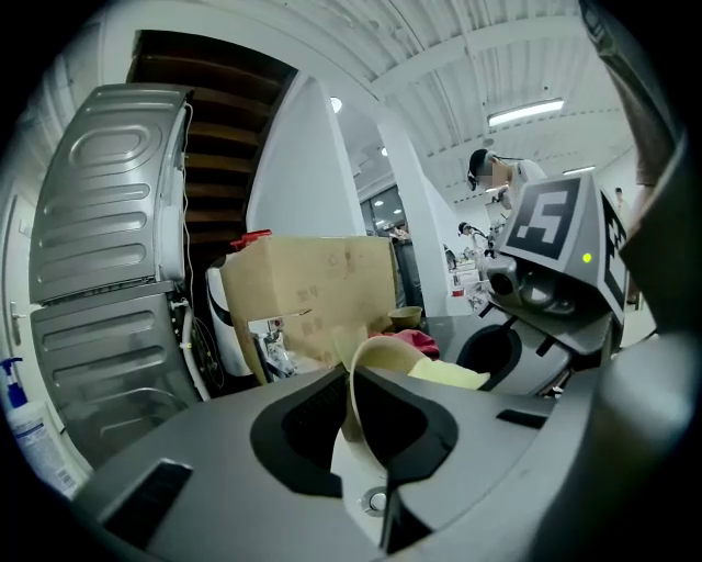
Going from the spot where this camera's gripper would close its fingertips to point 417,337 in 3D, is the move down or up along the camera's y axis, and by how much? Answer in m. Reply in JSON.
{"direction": "down", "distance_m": 0.080}

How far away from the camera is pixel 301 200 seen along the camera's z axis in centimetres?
105.6

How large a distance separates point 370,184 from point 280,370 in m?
5.537

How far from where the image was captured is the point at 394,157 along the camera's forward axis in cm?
137.1

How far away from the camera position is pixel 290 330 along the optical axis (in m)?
0.320

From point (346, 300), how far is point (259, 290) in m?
0.222

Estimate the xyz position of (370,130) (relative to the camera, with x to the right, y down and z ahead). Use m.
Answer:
(0.383, -3.026, 2.628)

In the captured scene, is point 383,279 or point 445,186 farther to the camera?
point 445,186

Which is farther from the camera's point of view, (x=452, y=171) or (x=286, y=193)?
(x=452, y=171)

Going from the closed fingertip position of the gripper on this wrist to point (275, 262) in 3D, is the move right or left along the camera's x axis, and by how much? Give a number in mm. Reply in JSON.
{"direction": "left", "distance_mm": 155}

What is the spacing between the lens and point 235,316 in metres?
0.519

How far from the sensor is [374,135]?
2799 mm

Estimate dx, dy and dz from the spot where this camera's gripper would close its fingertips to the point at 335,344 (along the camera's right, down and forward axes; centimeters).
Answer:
(-4.2, 8.2, 23.1)

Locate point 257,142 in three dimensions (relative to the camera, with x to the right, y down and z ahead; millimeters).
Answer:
(-805, -1196, 1062)

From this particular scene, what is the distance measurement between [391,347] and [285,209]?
4.391ft

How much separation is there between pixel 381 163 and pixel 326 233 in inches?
163.58

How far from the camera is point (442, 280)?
4.452ft

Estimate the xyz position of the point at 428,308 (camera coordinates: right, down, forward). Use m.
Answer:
(0.737, 0.266, 1.487)

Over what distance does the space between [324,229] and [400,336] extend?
2.613ft

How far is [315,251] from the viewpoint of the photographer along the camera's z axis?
0.379 meters

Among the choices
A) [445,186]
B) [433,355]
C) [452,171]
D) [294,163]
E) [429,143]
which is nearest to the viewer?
[433,355]

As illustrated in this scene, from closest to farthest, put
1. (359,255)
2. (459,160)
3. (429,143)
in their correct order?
(359,255), (429,143), (459,160)

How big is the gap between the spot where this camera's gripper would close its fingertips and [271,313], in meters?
0.273

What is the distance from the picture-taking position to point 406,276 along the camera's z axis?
4.890ft

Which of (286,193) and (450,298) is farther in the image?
(286,193)

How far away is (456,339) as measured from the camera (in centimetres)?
37.1

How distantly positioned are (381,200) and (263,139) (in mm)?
4286
